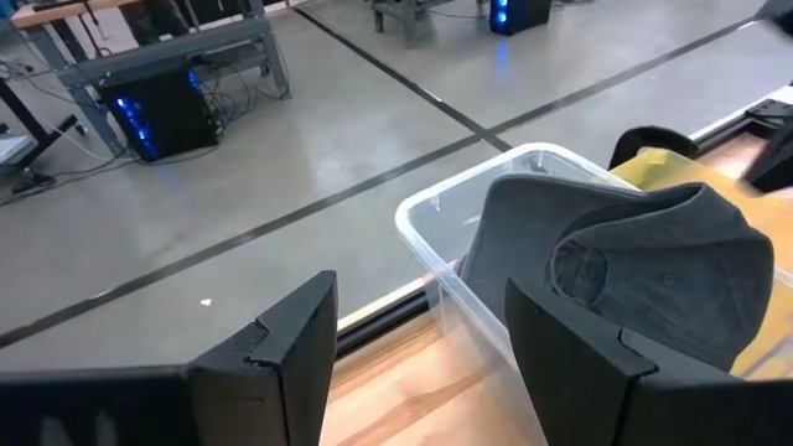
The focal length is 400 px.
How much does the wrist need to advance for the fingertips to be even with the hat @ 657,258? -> 17.3 cm
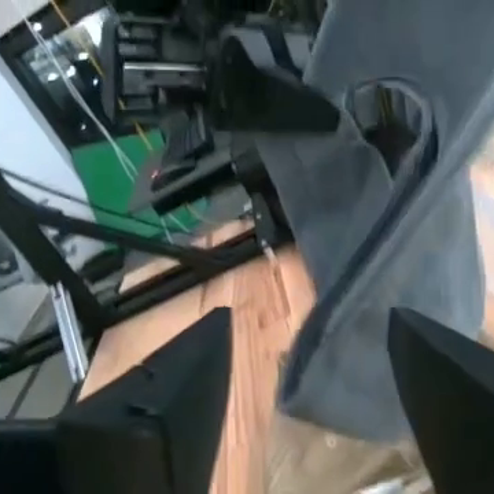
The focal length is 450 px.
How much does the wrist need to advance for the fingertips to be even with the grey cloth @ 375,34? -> 12.8 cm
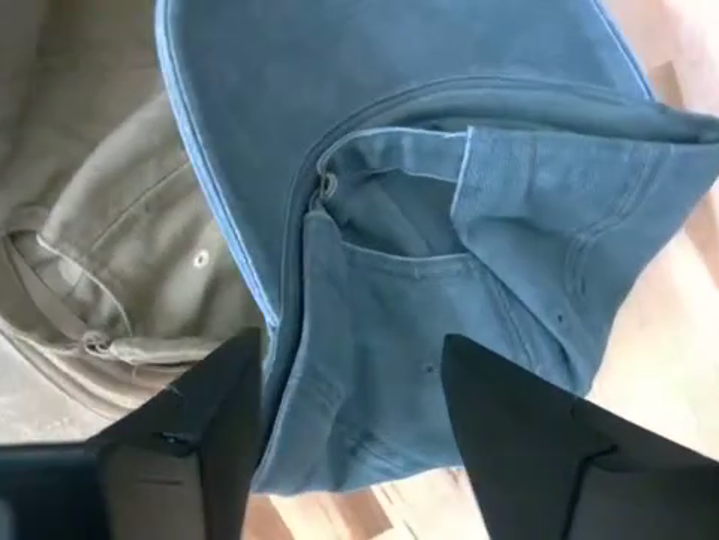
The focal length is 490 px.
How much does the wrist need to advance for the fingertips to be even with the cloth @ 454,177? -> 8.2 cm
